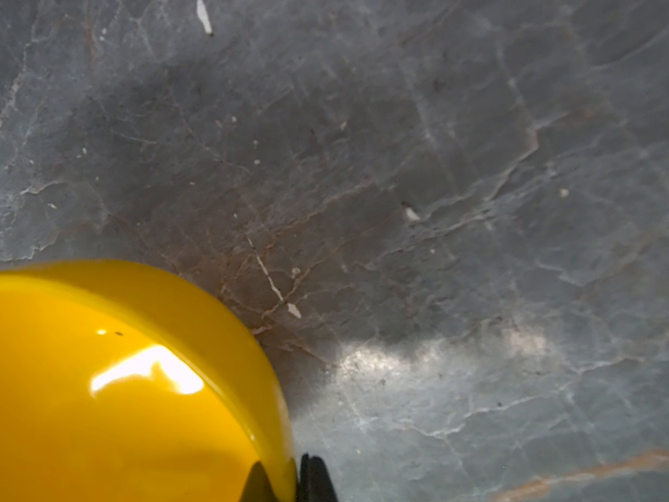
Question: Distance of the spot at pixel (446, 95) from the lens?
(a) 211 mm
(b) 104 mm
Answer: (b)

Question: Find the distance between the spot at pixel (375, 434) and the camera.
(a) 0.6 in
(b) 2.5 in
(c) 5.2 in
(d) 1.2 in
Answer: (c)

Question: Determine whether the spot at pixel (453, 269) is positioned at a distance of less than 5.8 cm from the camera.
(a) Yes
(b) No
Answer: (b)

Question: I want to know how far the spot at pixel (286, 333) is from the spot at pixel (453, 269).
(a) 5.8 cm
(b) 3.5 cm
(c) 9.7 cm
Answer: (a)

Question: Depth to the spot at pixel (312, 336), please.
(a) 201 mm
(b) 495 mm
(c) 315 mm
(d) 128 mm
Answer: (d)

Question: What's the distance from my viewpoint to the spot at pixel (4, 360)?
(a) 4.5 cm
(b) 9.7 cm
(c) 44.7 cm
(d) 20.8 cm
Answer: (b)

